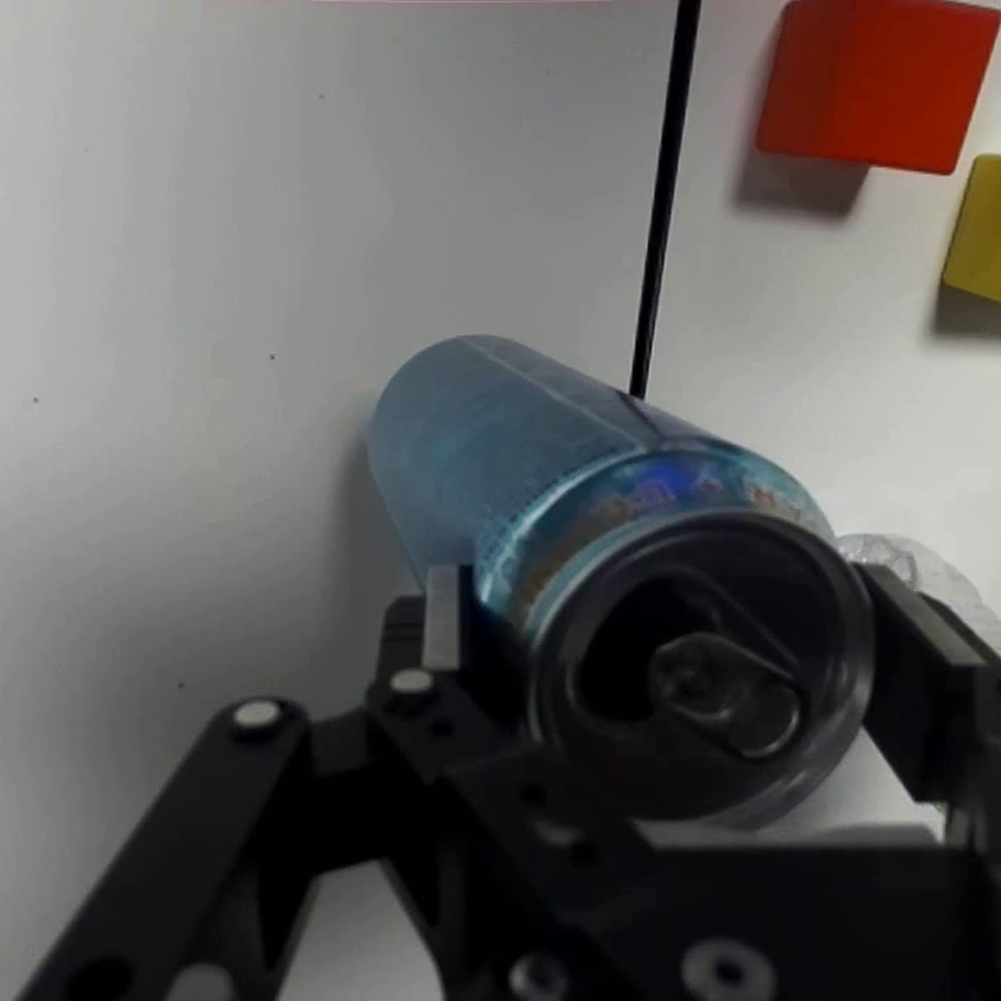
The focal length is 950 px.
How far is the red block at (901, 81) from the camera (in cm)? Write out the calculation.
True span ≈ 6.5 cm
Edges: (774, 65), (978, 91)
Apparent span = √((978 - 774)² + (91 - 65)²) = 206 px
Depth = focal length × true span / apparent span = 950 × 6.5 / 206 = 30.0 cm
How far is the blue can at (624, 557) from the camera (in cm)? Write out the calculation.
True span ≈ 4.9 cm
Edges: (527, 684), (717, 436)
Apparent span = √((717 - 527)² + (684 - 436)²) = 312 px
Depth = focal length × true span / apparent span = 950 × 4.9 / 312 = 14.9 cm
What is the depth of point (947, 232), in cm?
37.5
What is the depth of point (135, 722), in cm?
40.0
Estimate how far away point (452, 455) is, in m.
0.191
